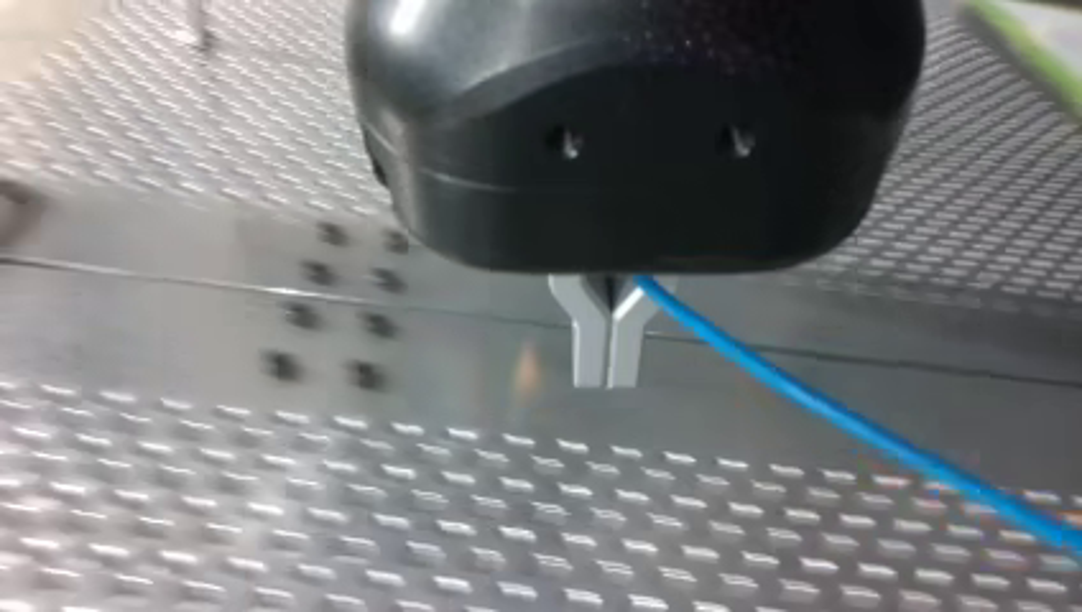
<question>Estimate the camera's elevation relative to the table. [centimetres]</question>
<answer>21.6 cm</answer>
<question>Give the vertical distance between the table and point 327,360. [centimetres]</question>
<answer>0.0 cm</answer>
